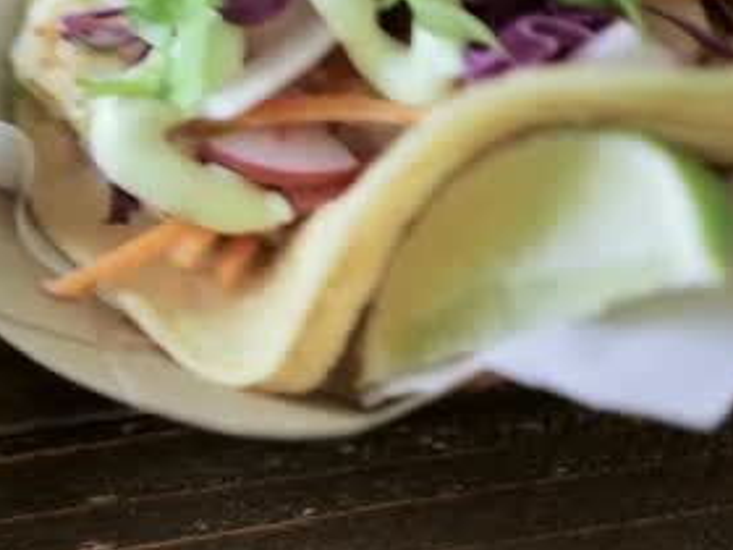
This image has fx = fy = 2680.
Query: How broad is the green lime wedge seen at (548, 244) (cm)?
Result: roughly 2.4 cm
